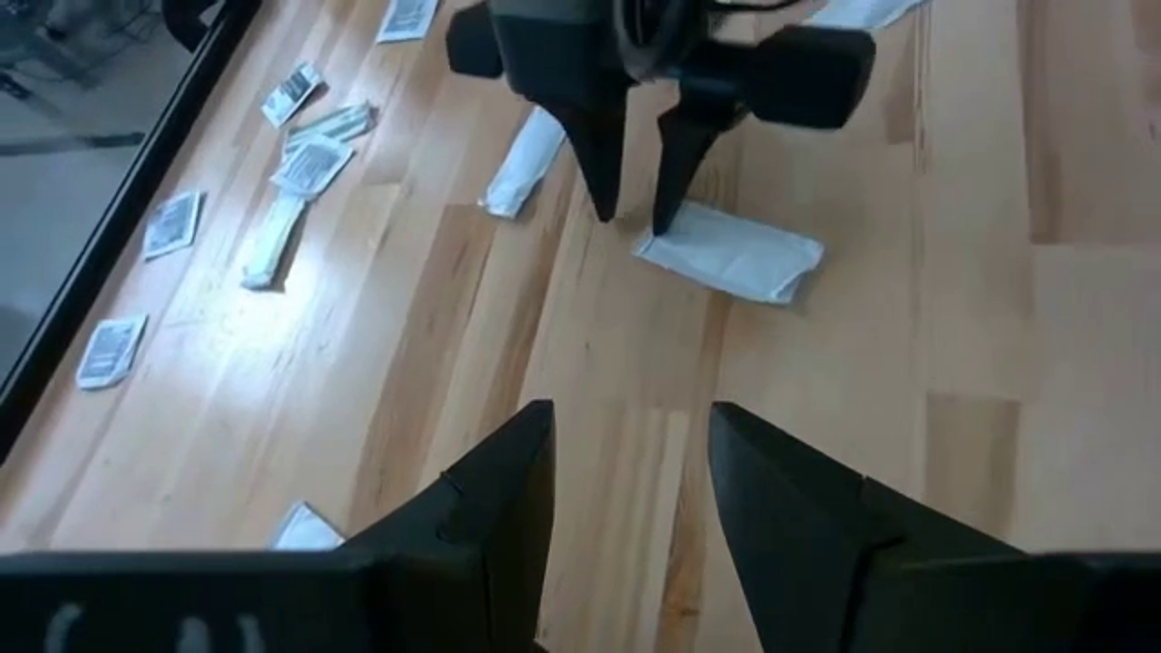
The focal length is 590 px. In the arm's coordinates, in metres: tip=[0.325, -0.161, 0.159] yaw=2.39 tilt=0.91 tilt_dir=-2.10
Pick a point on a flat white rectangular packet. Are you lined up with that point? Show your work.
Flat white rectangular packet: at (726, 253)
Spot straight below the gripper: (715, 564)
Error right in the picture ≈ 0.023 m
Error up in the picture ≈ 0.143 m
Picture right, in the arm's axes = (cos(yaw), sin(yaw)) = (cos(2.39), sin(2.39)) = (-0.731, 0.683)
Picture up, in the arm's axes = (-sin(yaw), cos(yaw)) = (-0.683, -0.731)
Move = error right × picture right + error up × picture up = 0.023 × (-0.731, 0.683) + 0.143 × (-0.683, -0.731) = (-0.114, -0.089) m
Goal = tip + move = (0.325, -0.161) + (-0.114, -0.089) = (0.211, -0.250) m
Distance to move = √((-0.114)² + (-0.089)²) = 0.145 m
Lined up (within 0.02 m)? 0.145 ≥ 0.02, so no
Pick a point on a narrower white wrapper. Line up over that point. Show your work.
Narrower white wrapper: at (525, 162)
Spot straight below the gripper: (715, 564)
Error right in the picture ≈ -0.091 m
Error up in the picture ≈ 0.239 m
Picture right, in the arm's axes = (cos(yaw), sin(yaw)) = (cos(2.39), sin(2.39)) = (-0.731, 0.683)
Picture up, in the arm's axes = (-sin(yaw), cos(yaw)) = (-0.683, -0.731)
Move = error right × picture right + error up × picture up = -0.091 × (-0.731, 0.683) + 0.239 × (-0.683, -0.731) = (-0.097, -0.237) m
Goal = tip + move = (0.325, -0.161) + (-0.097, -0.237) = (0.228, -0.398) m
Distance to move = √((-0.097)² + (-0.237)²) = 0.256 m
Already lined up (within 0.02 m)? 0.256 ≥ 0.02, so no
